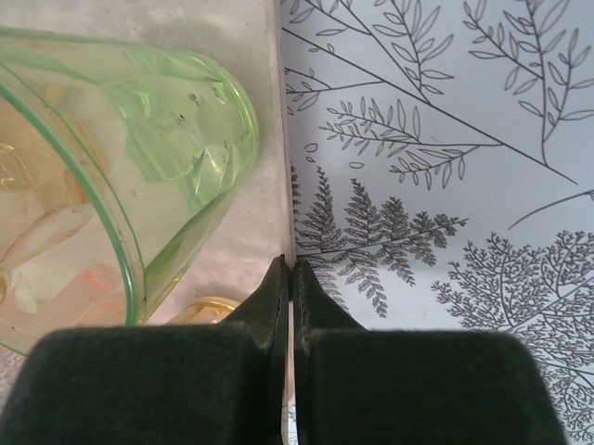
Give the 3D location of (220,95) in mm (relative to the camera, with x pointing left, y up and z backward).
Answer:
(26, 41, -120)

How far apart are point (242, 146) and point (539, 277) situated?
110 millimetres

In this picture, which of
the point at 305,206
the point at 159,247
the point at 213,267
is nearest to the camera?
the point at 159,247

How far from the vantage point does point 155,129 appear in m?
0.094

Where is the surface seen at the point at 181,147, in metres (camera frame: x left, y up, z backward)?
(0.032, 0.020, -0.100)

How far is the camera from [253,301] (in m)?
0.097

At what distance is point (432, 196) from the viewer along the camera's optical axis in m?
0.122

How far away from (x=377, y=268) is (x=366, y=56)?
76mm

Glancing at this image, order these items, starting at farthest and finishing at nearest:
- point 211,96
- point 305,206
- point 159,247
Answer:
point 305,206
point 211,96
point 159,247

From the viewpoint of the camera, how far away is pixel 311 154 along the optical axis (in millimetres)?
129

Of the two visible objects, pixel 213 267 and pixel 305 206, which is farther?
pixel 213 267

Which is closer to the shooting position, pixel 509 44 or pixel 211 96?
pixel 509 44

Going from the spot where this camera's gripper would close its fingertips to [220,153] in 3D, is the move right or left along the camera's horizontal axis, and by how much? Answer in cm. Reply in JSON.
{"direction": "left", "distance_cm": 2.3}

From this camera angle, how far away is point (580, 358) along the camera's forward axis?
132 millimetres

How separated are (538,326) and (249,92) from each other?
13.4 cm

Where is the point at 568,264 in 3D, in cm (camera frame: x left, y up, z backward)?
(-8.8, -1.4, -11.8)

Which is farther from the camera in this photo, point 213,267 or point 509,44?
point 213,267

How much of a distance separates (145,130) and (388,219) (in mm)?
84

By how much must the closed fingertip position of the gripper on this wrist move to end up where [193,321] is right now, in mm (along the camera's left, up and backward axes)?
(48, -28, -24)

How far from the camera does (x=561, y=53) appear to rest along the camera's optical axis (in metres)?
0.094

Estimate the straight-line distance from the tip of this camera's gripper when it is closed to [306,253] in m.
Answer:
0.008

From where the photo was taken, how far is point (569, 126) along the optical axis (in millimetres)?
101

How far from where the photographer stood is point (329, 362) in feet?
0.112

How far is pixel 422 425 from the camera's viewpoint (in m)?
0.030

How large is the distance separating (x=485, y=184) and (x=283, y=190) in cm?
6.9

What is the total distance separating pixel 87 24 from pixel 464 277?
16.4cm

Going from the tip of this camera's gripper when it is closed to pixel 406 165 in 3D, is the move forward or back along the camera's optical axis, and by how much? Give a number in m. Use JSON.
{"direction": "back", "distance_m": 0.029}
